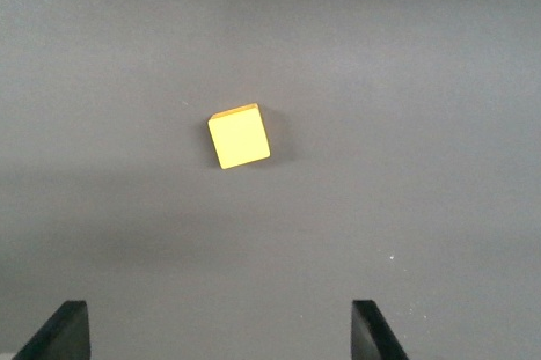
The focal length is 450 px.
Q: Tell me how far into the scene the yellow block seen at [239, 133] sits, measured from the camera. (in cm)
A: 43.4
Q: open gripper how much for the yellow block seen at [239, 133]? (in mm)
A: 49
